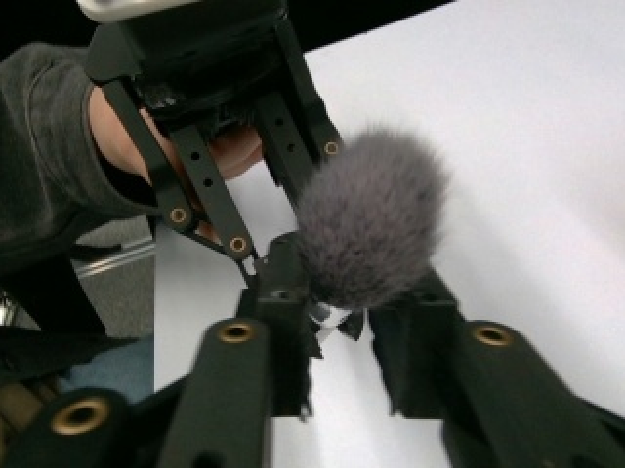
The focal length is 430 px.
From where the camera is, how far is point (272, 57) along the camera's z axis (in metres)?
0.157

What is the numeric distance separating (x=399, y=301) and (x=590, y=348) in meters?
0.182

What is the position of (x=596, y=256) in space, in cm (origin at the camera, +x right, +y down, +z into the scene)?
(15.7, 1.2, 24.0)

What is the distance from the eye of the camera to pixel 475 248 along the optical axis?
26.2 cm

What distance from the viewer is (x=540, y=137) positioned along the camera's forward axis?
0.313 meters

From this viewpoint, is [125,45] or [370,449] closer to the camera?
[125,45]

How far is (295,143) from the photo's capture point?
0.160m

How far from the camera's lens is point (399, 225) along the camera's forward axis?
75mm

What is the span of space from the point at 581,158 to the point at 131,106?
28.2 centimetres

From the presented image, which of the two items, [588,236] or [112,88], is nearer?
[112,88]

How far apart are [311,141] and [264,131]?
0.018 m

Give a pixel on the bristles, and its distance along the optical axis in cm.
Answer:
[372, 229], 7.5 cm

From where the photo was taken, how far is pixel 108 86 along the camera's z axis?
0.484 ft

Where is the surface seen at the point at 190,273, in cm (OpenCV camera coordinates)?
(-8.8, 2.9, 30.1)

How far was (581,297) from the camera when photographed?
8.91 inches

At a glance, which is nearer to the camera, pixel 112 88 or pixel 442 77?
pixel 112 88

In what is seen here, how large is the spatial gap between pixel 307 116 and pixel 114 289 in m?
1.250

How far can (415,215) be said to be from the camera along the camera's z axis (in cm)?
7.5
